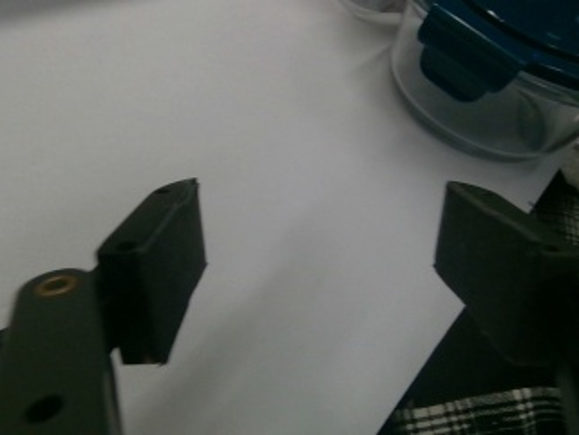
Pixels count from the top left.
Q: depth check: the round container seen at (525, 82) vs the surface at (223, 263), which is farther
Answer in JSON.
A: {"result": "round container seen at (525, 82)"}
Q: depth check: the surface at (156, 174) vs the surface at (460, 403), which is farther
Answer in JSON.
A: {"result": "surface at (460, 403)"}
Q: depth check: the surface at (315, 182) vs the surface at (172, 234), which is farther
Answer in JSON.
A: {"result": "surface at (315, 182)"}
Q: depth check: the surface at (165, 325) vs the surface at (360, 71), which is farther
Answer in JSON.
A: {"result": "surface at (360, 71)"}
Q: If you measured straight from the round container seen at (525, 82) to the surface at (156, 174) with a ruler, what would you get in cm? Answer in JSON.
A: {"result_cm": 17.9}
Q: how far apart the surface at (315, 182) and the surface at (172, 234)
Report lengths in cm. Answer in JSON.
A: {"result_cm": 11.3}
